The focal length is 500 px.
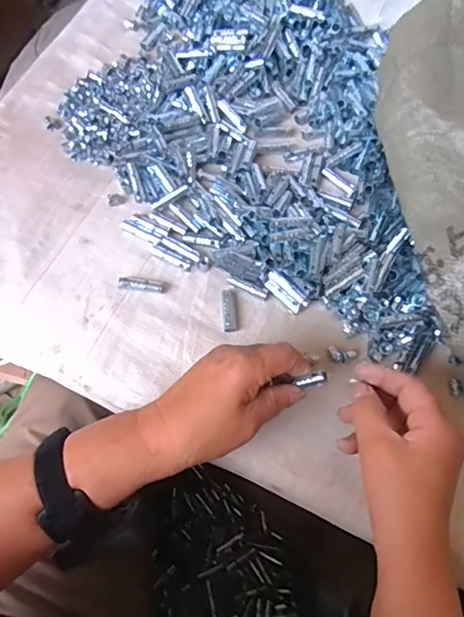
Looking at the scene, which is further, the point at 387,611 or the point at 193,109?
the point at 193,109

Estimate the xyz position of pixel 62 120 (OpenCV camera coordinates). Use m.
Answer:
(-0.180, -0.201, 0.534)

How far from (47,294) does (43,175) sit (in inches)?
5.42

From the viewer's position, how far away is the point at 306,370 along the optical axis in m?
0.39

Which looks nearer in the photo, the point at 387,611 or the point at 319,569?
the point at 387,611

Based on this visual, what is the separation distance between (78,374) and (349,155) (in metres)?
0.36

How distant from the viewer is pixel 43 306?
45.6cm

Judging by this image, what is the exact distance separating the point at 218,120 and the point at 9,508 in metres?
0.42

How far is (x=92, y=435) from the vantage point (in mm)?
357

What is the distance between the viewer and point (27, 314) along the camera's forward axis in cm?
45.7

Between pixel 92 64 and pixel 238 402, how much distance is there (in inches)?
17.21

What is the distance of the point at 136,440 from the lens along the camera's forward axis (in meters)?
0.34

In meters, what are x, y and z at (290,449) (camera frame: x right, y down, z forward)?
(0.050, 0.120, 0.424)

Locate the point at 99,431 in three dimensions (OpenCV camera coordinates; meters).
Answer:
(-0.095, 0.088, 0.359)

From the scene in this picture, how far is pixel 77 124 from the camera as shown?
53.2 centimetres

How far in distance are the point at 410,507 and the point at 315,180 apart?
33.7 centimetres

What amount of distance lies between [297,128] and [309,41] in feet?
0.37

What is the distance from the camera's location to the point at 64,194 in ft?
1.68

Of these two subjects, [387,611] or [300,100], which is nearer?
[387,611]

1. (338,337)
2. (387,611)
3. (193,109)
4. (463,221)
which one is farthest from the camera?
(193,109)

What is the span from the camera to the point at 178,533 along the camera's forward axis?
0.68 metres

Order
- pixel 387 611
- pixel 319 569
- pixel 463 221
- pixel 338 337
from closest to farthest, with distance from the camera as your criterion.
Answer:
pixel 387 611, pixel 463 221, pixel 338 337, pixel 319 569

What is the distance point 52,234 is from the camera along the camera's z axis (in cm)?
49.0
